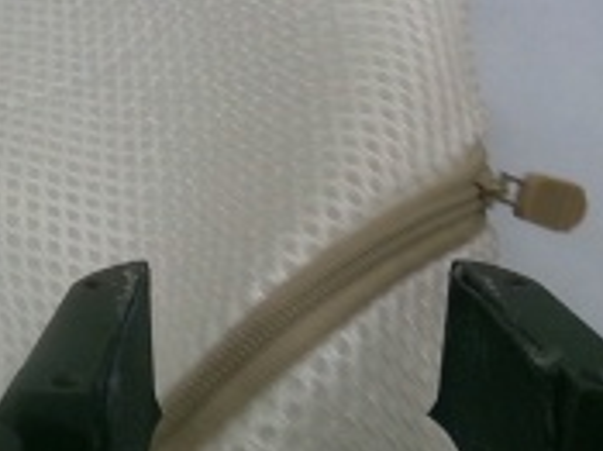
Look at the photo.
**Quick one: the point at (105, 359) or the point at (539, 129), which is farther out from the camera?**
The point at (539, 129)

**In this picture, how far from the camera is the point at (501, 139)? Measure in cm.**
20.5cm

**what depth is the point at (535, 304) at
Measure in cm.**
9.0cm

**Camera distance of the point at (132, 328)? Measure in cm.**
8.6cm

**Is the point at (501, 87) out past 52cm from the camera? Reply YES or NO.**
NO

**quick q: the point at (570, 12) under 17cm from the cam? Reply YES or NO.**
NO

